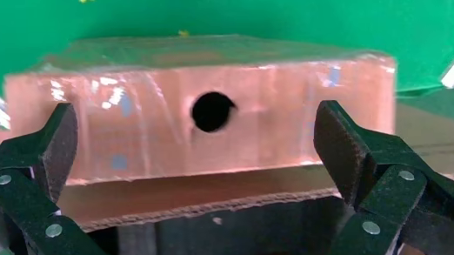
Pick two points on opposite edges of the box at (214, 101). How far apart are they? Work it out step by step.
Real size ~ 16.4 cm
Edges: (11, 118), (394, 87)
Apparent size = sqrt((394 - 11)**2 + (118 - 87)**2) = 384 px
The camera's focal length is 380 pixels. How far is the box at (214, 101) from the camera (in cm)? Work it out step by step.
Depth = focal length * real size / apparent size = 380 * 16.4 / 384 = 16.2 cm
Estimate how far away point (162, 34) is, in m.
0.380
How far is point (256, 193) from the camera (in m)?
0.227
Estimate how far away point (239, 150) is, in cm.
16.8
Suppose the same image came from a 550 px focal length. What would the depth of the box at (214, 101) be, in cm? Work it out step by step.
Depth = focal length * real size / apparent size = 550 * 16.4 / 384 = 23.5 cm
